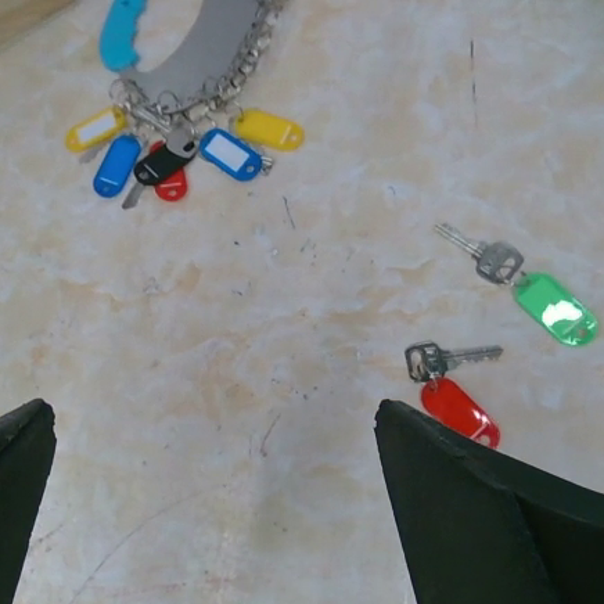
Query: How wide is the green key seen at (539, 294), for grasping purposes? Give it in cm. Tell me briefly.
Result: Probably around 2.2 cm.
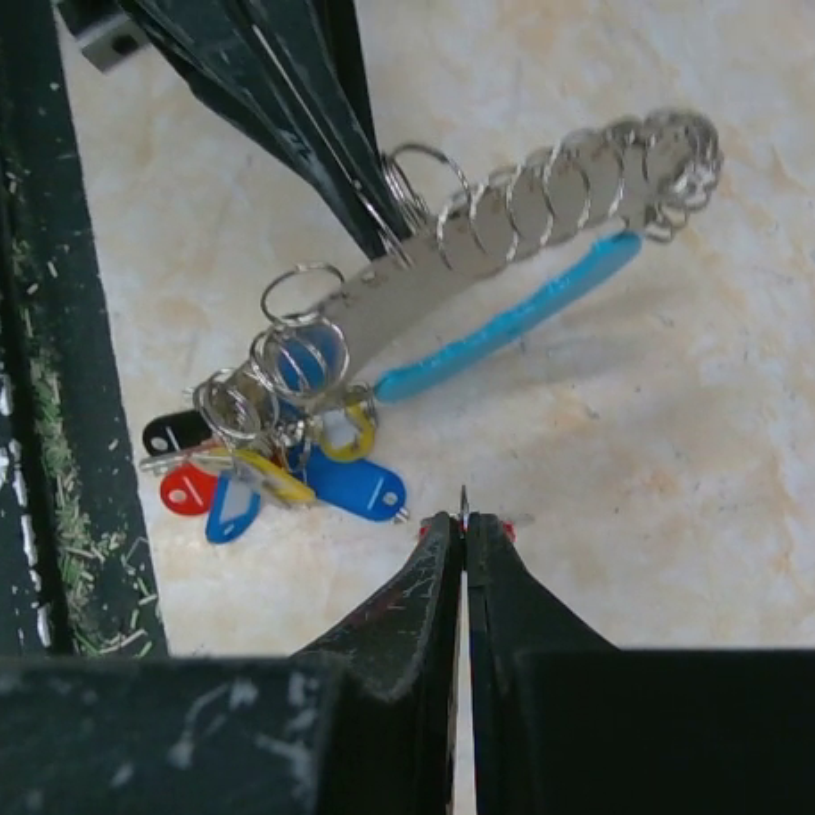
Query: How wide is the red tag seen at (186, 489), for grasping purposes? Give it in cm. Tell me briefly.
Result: Probably around 2.0 cm.
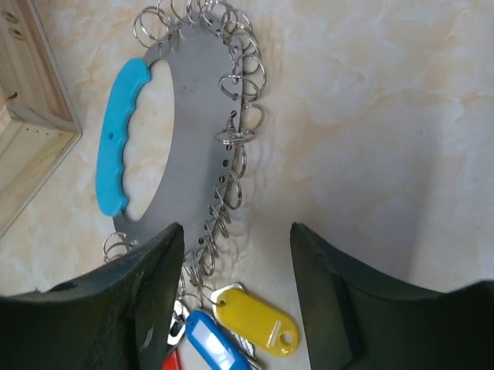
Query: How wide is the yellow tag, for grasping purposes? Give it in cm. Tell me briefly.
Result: Probably around 2.2 cm.
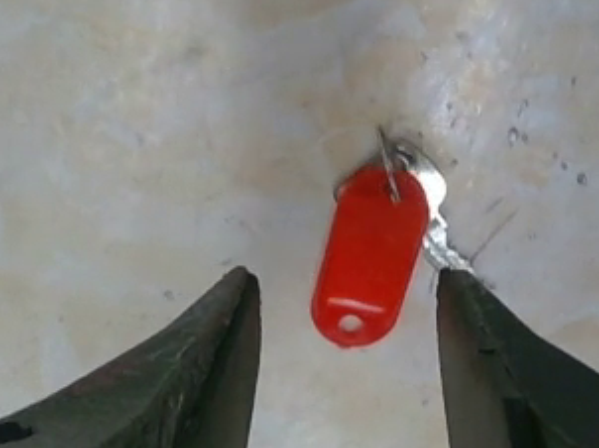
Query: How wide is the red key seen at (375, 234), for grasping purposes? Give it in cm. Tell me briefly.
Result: Probably around 2.2 cm.
